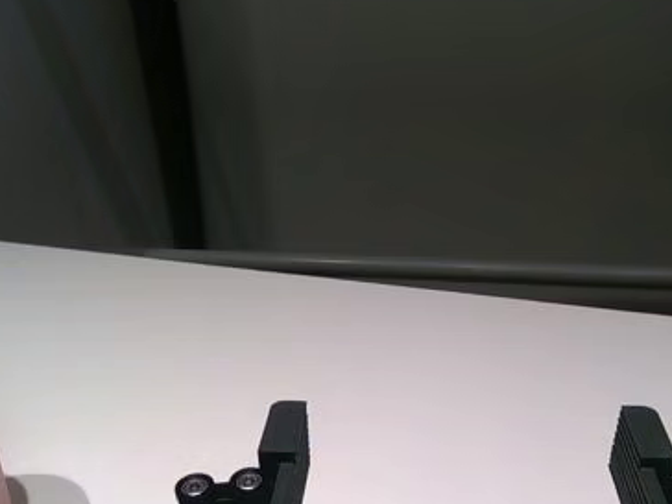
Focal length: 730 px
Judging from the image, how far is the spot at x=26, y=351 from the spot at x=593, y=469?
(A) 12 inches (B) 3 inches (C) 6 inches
A

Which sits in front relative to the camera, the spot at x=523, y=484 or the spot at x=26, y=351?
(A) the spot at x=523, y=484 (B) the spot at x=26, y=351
A

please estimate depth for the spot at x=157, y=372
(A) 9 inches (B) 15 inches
B

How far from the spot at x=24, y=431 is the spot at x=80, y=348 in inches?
3 inches

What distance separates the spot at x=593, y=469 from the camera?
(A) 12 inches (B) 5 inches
A

